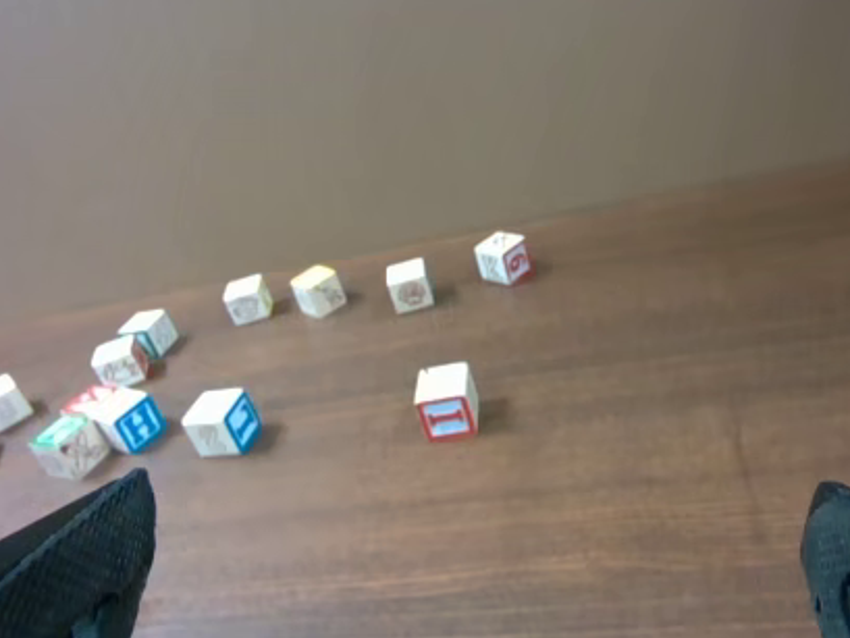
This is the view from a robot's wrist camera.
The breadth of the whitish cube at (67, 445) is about 1.6 in.
